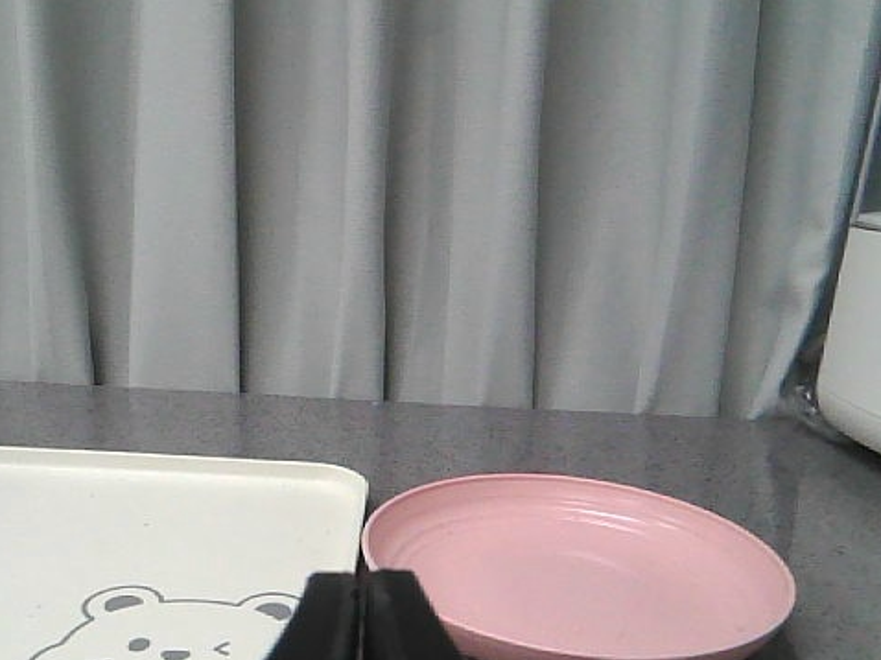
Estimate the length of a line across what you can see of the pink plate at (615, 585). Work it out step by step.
Real size ≈ 19.0 cm
Edges: (363, 548), (789, 612)
Size in the image = sqrt((789 - 363)^2 + (612 - 548)^2) = 431 px
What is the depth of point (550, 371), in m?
0.800
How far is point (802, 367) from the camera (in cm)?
75.7
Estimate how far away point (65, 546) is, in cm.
48.3
